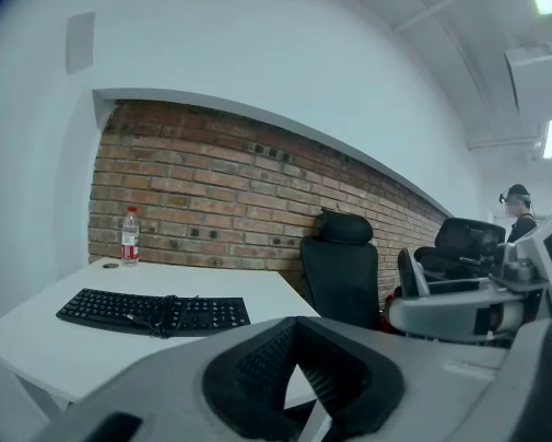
Which is further into the scene, the keyboard at x=155, y=312 or the spot at pixel x=374, y=255?

The spot at pixel x=374, y=255.

Estimate the distance from the camera to the spot at pixel x=149, y=144. (Unit: metres)

Roughly 0.584 m.

Order the spot at pixel x=301, y=204 and the spot at pixel x=175, y=169 by distance to the camera: which is closest?

The spot at pixel x=175, y=169.

Please tell me whether the spot at pixel x=345, y=143 or the spot at pixel x=436, y=298 is farther from the camera.

The spot at pixel x=345, y=143.

How far back from the lens is the spot at pixel x=348, y=247 in metres?

Roughly 0.751 m.

